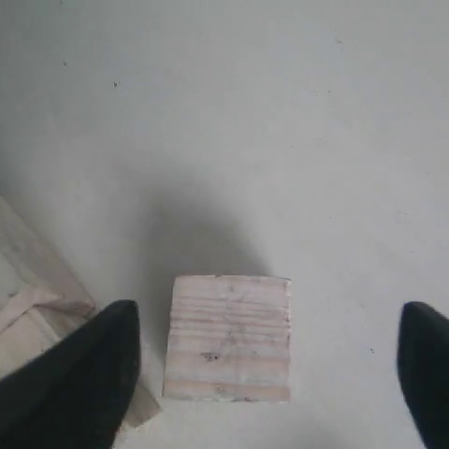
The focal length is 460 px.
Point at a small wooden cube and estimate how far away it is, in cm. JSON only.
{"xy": [228, 341], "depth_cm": 18.6}
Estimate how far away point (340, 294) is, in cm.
24.3
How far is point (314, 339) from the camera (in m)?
0.236
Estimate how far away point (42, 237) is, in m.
0.250
